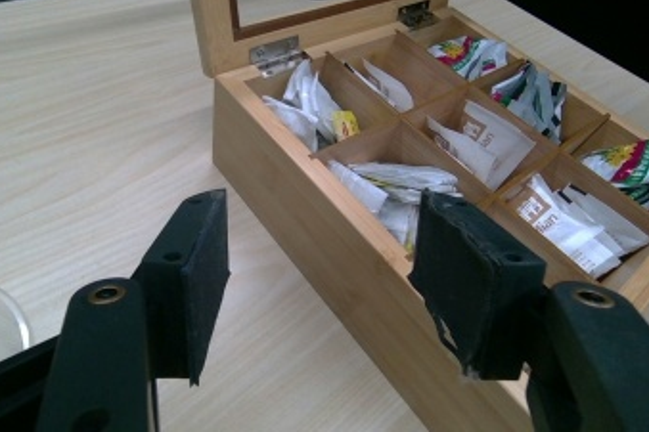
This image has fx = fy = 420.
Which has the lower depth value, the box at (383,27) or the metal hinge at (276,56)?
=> The metal hinge
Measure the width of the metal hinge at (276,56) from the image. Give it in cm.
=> 1.9 cm
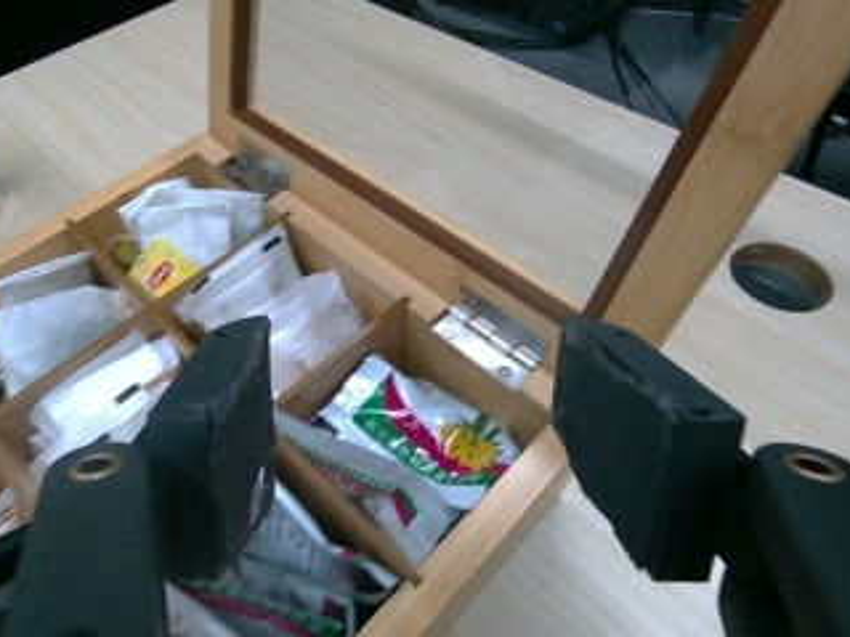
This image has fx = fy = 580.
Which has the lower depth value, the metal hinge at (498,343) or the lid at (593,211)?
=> The lid
